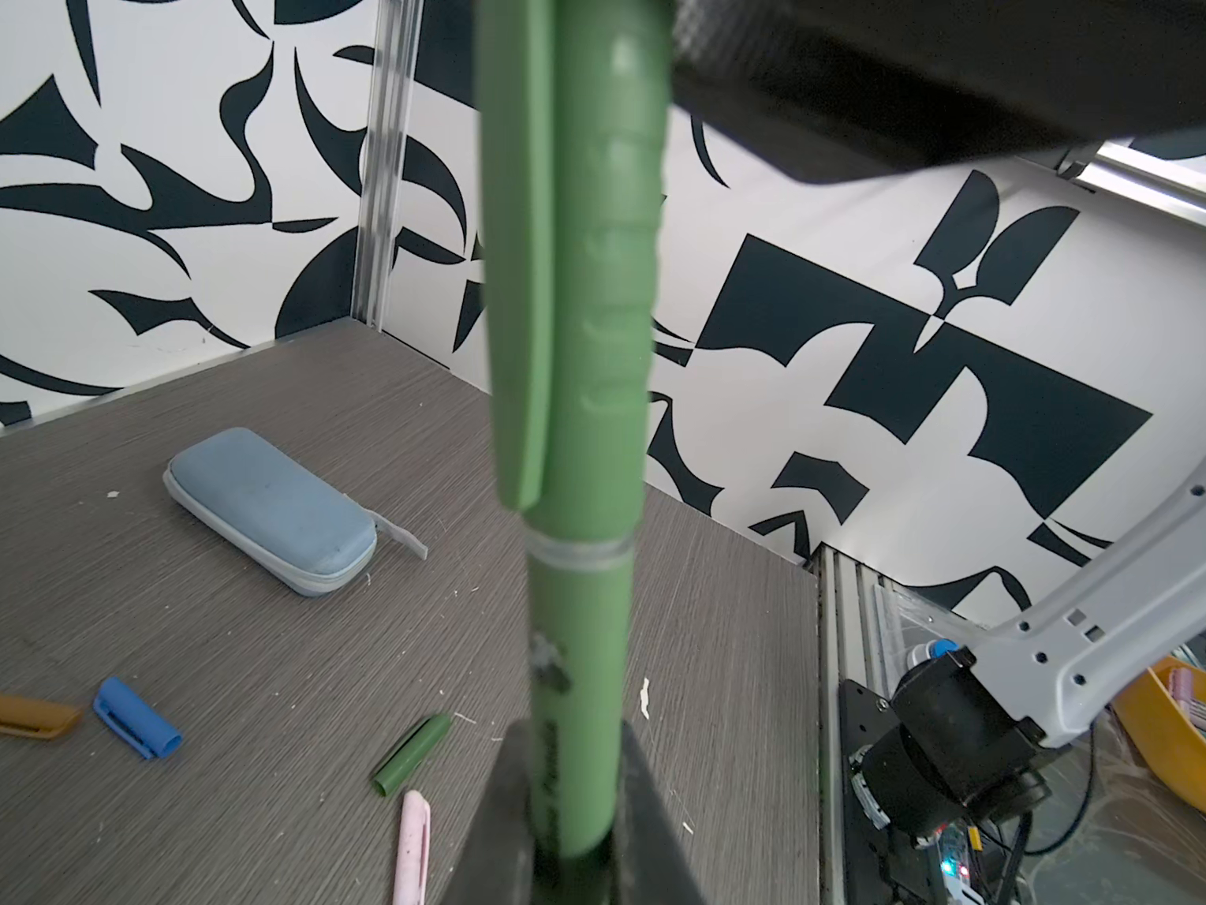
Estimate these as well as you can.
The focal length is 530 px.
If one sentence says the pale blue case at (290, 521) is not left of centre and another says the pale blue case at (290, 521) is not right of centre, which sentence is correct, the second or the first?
the second
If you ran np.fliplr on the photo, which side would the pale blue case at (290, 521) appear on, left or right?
right
